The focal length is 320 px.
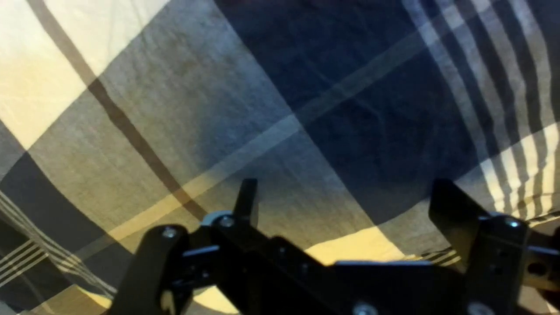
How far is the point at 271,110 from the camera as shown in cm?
15.4

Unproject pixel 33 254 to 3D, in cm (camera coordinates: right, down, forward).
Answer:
(-40.8, 15.7, 52.7)

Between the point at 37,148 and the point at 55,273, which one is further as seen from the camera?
the point at 55,273

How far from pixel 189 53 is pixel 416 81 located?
0.10m

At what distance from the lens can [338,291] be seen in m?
0.07

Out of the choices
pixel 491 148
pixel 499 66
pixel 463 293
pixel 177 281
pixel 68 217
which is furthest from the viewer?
pixel 68 217

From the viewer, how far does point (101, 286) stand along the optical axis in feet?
0.87

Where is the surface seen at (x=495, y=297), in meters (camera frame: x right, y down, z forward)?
(0.048, 0.031, 0.072)

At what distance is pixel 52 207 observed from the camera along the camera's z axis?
0.22 m

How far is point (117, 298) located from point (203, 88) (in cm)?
10.1

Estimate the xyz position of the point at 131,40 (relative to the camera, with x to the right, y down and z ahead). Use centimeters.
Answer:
(-7.2, -5.6, 15.3)

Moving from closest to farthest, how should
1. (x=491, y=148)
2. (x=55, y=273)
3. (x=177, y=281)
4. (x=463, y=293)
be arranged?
(x=463, y=293)
(x=177, y=281)
(x=491, y=148)
(x=55, y=273)

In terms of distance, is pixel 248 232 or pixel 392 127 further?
pixel 392 127

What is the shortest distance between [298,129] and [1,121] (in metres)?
0.18

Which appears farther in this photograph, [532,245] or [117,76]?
[117,76]

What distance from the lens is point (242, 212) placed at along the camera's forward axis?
126 millimetres

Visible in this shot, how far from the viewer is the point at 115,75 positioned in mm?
162

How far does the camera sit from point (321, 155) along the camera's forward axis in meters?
0.16

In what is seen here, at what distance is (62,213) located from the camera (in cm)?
21.9

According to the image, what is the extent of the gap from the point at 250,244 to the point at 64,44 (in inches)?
5.76

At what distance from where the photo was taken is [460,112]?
146mm

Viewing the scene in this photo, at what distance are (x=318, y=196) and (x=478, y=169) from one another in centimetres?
8.3

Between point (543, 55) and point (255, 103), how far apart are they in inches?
4.84
